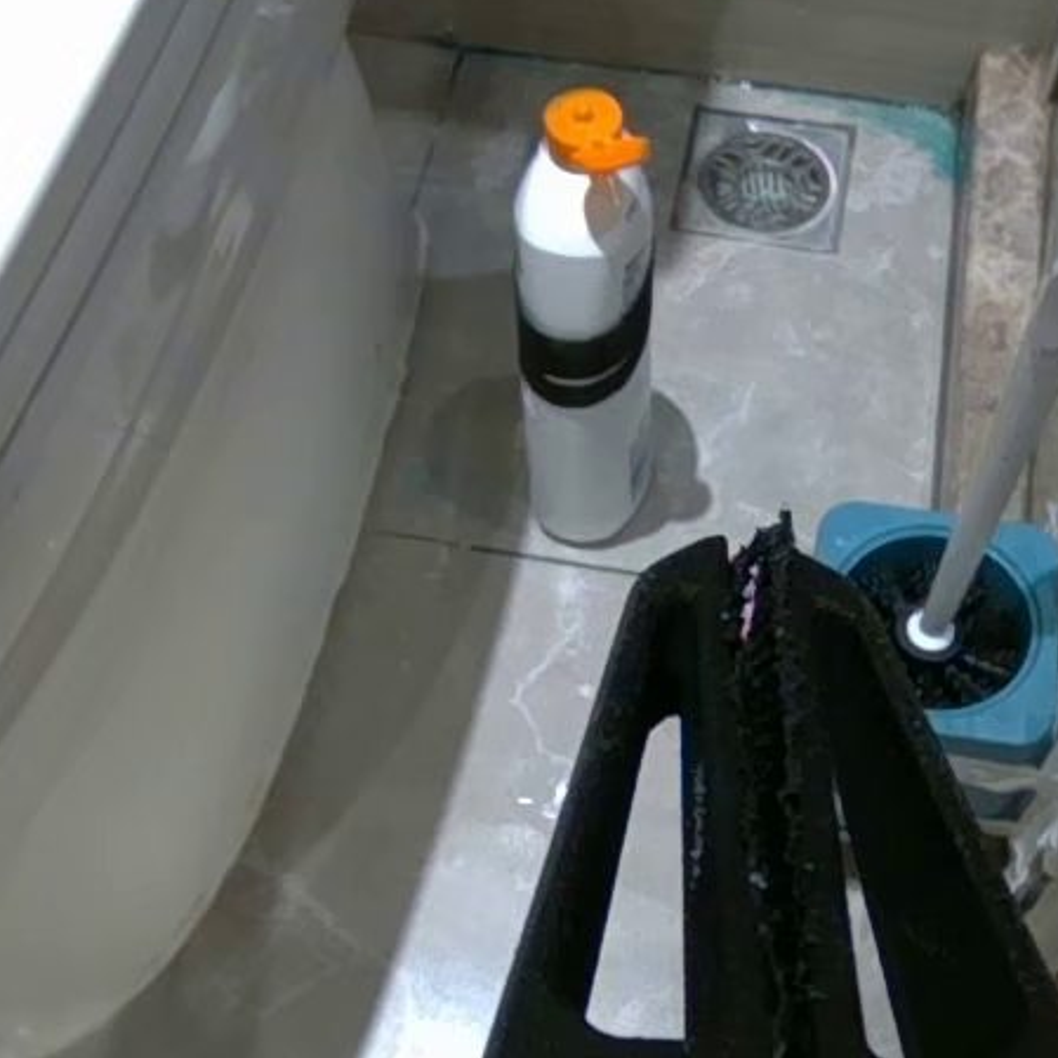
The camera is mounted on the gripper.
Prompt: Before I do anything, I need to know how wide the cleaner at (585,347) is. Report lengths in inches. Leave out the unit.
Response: 2.3

